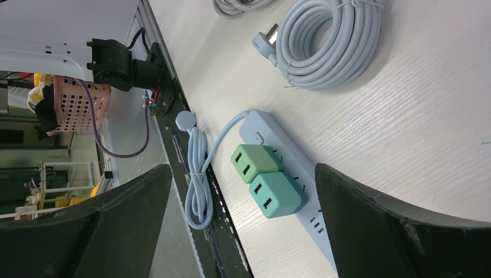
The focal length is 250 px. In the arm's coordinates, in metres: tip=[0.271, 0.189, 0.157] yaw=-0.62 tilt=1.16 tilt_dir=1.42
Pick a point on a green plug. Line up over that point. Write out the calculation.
Green plug: pixel (256, 164)
Where the gripper would land: (350, 163)
Gap right in the image ≈ -0.065 m
Gap up in the image ≈ 0.000 m
Image right, in the arm's axes = (cos(yaw), sin(yaw)) = (cos(-0.62), sin(-0.62)) = (0.814, -0.581)
Image up, in the arm's axes = (-sin(yaw), cos(yaw)) = (0.581, 0.814)
Move = gap right × image right + gap up × image up = -0.065 × (0.814, -0.581) + 0.000 × (0.581, 0.814) = (-0.053, 0.038) m
Target = tip + move = (0.271, 0.189) + (-0.053, 0.038) = (0.218, 0.227) m
Distance to move = √((-0.053)² + 0.038²) = 0.065 m
Already lined up (within 0.02 m)? 0.065 ≥ 0.02, so no
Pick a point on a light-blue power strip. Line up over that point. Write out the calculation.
Light-blue power strip: pixel (316, 226)
Where the gripper would land: (350, 163)
Gap right in the image ≈ -0.025 m
Gap up in the image ≈ -0.062 m
Image right, in the arm's axes = (cos(yaw), sin(yaw)) = (cos(-0.62), sin(-0.62)) = (0.814, -0.581)
Image up, in the arm's axes = (-sin(yaw), cos(yaw)) = (0.581, 0.814)
Move = gap right × image right + gap up × image up = -0.025 × (0.814, -0.581) + (-0.062) × (0.581, 0.814) = (-0.056, -0.036) m
Target = tip + move = (0.271, 0.189) + (-0.056, -0.036) = (0.215, 0.153) m
Distance to move = √((-0.056)² + (-0.036)²) = 0.067 m
Already lined up (within 0.02 m)? 0.067 ≥ 0.02, so no
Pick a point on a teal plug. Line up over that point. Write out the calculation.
Teal plug: pixel (275, 194)
Where the gripper would land: (350, 163)
Gap right in the image ≈ -0.040 m
Gap up in the image ≈ -0.028 m
Image right, in the arm's axes = (cos(yaw), sin(yaw)) = (cos(-0.62), sin(-0.62)) = (0.814, -0.581)
Image up, in the arm's axes = (-sin(yaw), cos(yaw)) = (0.581, 0.814)
Move = gap right × image right + gap up × image up = -0.040 × (0.814, -0.581) + (-0.028) × (0.581, 0.814) = (-0.049, 0.000) m
Target = tip + move = (0.271, 0.189) + (-0.049, 0.000) = (0.222, 0.189) m
Distance to move = √((-0.049)² + 0.000²) = 0.049 m
Already lined up (within 0.02 m)? 0.049 ≥ 0.02, so no
